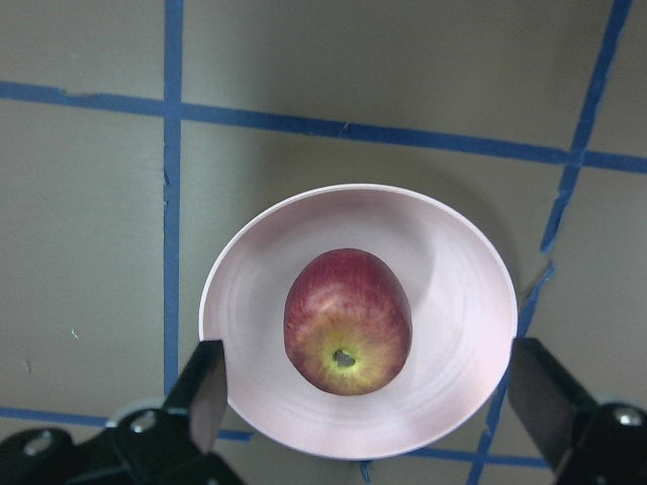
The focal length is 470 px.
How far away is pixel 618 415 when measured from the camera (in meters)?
0.10

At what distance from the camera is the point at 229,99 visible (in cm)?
26.8

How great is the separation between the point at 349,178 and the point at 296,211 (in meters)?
0.04

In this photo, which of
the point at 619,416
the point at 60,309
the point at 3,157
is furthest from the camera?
the point at 60,309

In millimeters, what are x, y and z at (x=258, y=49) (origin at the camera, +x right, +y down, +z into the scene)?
(-40, -105, 258)

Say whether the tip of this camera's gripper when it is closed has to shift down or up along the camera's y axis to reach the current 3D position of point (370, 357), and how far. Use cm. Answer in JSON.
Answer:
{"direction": "down", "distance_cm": 2.1}

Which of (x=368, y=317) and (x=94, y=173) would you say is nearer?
(x=368, y=317)

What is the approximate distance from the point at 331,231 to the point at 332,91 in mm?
82

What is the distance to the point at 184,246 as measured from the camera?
300 mm

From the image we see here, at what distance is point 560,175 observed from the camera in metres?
0.28

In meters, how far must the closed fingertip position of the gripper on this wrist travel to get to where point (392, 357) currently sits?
0.09

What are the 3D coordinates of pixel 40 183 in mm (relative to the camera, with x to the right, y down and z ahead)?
(-176, -35, 285)

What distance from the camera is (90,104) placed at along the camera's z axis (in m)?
0.27

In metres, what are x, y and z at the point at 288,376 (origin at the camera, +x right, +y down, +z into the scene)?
(-0.030, 0.094, 0.326)

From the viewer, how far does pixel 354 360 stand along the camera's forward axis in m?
0.24

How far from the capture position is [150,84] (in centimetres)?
26.5

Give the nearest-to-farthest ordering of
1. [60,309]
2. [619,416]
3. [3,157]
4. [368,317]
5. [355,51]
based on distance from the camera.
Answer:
[619,416], [368,317], [355,51], [3,157], [60,309]

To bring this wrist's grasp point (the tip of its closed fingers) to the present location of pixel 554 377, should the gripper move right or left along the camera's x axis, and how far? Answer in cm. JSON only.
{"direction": "right", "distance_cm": 4.5}

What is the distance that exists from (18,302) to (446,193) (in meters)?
0.29

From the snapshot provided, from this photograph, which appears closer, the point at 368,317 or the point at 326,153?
the point at 368,317

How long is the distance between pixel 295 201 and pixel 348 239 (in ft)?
0.16

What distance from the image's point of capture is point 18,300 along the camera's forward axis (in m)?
0.31

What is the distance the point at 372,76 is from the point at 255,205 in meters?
0.10

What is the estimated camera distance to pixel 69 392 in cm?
34.1

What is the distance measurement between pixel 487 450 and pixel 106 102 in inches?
14.01

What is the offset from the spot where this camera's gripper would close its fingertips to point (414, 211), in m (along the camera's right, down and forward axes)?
(0.037, -0.055, 0.113)
